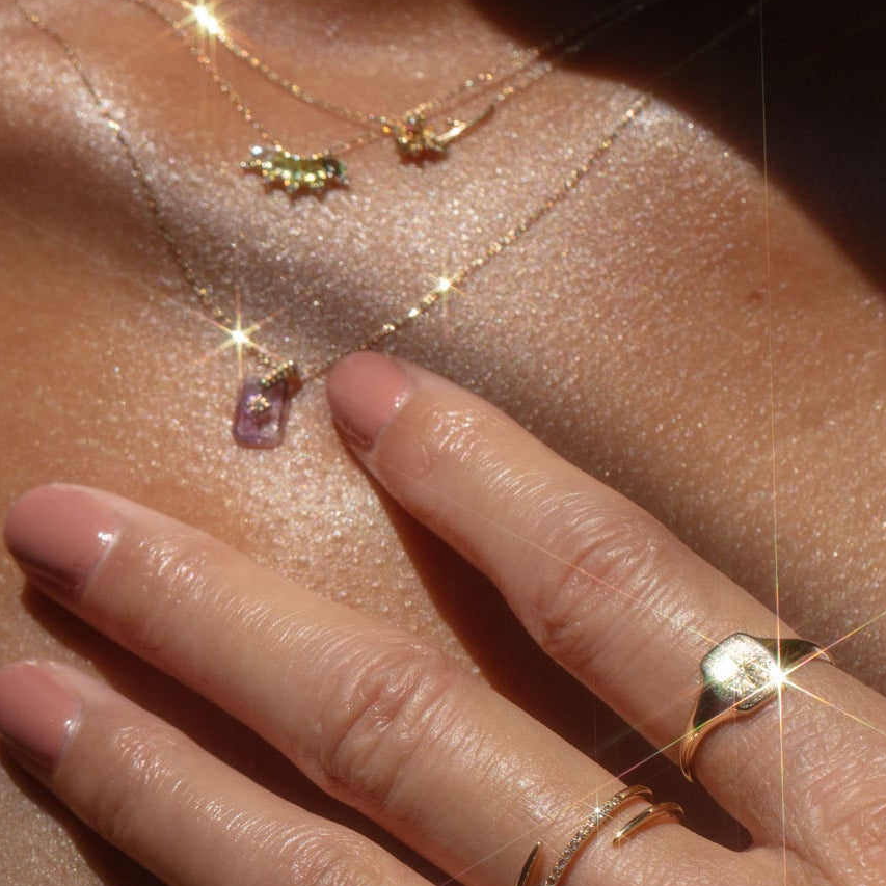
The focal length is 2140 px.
Check the length of the gold charm pendant near 294,169. Reply in plain English.
Approximately 0.013 m.

depth check: the gold signet ring near 741,683 vs the gold charm pendant near 294,169, which is farther
Reply in plain English.
The gold charm pendant is the more distant one.

The gold band ring near 559,868 from the gold charm pendant near 294,169, distance? Reply in plain English.
Somewhere around 0.091 m.

Give the depth of the gold band ring near 559,868 relative to the camera. Reply in plain English.
0.205 m.

